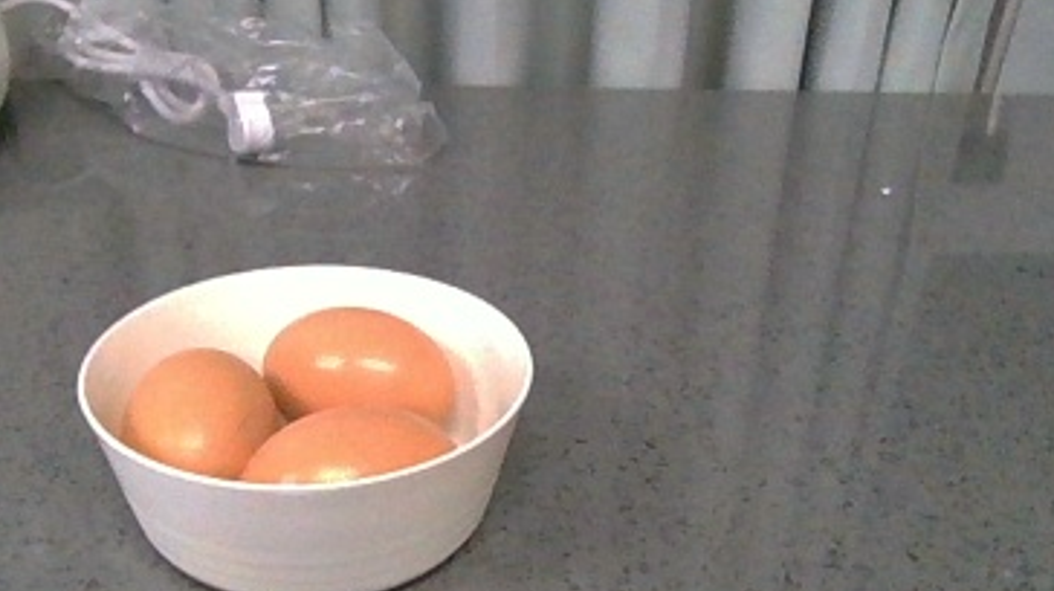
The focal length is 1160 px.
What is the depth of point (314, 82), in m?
0.587
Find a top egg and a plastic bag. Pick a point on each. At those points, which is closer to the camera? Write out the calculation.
Top egg: pixel (346, 354), depth ≈ 32.4 cm
Plastic bag: pixel (204, 73), depth ≈ 62.6 cm
Depths: 32.4 < 62.6
Closer: top egg
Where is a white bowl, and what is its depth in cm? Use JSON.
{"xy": [282, 543], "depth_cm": 26.9}
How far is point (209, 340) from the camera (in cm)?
33.8
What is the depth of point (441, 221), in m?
0.516
